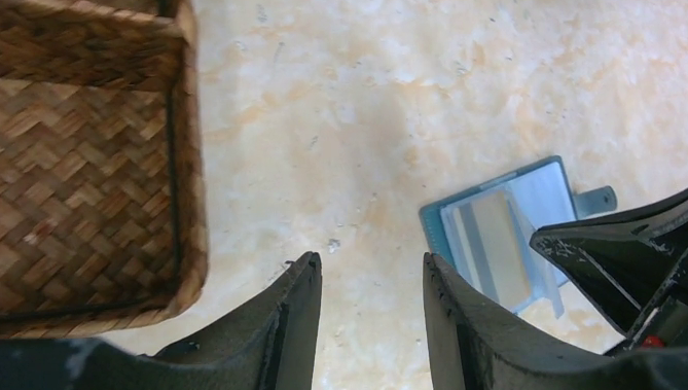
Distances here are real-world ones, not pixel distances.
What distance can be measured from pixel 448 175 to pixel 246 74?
0.16 m

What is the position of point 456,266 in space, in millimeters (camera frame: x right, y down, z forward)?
(80, 51, 311)

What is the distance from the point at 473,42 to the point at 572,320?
0.25 metres

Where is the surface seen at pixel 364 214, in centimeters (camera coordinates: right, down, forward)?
(1.4, 1.3, 28.6)

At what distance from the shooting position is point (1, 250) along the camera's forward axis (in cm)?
20.2

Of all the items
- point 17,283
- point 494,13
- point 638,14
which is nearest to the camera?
point 17,283

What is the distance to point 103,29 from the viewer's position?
0.17 m

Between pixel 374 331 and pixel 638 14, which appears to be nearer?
pixel 374 331

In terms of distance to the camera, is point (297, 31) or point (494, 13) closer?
point (297, 31)

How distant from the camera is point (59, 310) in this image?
0.679ft

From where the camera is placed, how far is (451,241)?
30.8 cm

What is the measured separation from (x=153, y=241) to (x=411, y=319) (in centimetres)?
16.6

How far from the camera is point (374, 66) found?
30.3 cm

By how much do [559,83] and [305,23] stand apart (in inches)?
9.64

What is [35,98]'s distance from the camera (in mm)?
214

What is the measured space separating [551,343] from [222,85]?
0.22 m

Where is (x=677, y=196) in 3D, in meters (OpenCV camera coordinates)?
(0.171, 0.000, 0.215)

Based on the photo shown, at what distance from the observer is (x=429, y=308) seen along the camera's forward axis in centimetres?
12.9

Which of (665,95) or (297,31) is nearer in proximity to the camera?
(297,31)

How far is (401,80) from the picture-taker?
1.021 ft

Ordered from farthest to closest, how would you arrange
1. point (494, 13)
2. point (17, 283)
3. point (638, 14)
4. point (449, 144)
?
point (638, 14)
point (494, 13)
point (449, 144)
point (17, 283)

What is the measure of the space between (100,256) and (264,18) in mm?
161

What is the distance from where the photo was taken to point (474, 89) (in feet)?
1.12
